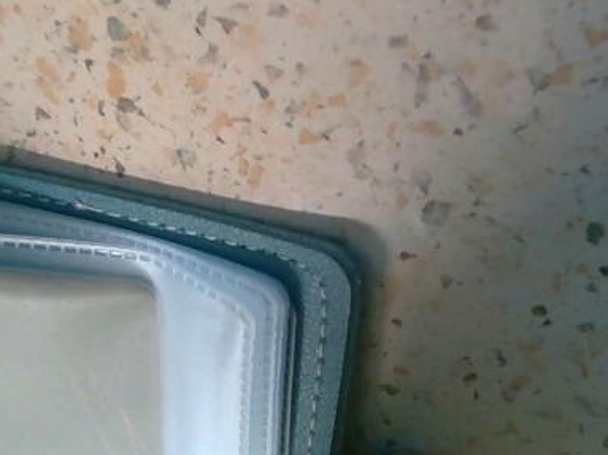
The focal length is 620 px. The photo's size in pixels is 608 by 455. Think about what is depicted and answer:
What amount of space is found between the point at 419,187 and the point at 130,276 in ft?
0.14

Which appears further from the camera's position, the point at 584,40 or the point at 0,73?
the point at 0,73

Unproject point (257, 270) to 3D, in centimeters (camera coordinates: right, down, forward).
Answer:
(-0.6, 0.6, 8.2)

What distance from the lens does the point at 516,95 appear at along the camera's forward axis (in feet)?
0.21

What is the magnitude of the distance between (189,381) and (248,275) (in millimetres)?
20

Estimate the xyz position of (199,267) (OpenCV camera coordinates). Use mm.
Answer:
(-14, 5, 84)

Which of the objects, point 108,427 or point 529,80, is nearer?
point 529,80

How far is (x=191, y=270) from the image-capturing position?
0.09 m

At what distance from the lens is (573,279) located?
6.8cm

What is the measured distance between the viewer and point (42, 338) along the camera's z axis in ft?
0.32

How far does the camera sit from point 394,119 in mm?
70

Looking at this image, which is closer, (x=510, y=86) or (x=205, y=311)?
(x=510, y=86)

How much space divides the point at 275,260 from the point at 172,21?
0.103 feet

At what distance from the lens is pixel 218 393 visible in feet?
0.29

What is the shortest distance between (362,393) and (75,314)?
0.140 feet

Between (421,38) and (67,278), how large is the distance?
61mm

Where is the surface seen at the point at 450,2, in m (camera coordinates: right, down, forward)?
(0.015, -0.023, 0.063)

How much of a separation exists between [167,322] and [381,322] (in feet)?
0.10

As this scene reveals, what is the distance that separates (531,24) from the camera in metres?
0.06

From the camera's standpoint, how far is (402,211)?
0.243 feet

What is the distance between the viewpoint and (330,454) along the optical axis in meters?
0.09
